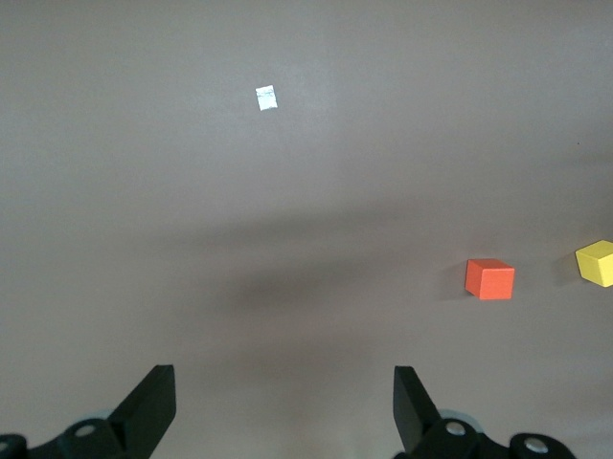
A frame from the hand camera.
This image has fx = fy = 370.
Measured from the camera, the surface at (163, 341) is 58 cm away.
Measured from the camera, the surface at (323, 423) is 63 cm away.
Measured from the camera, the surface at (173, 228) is 54 cm away.
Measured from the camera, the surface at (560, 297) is 61 cm away.
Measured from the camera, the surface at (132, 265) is 55 cm away.
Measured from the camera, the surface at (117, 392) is 59 cm away.
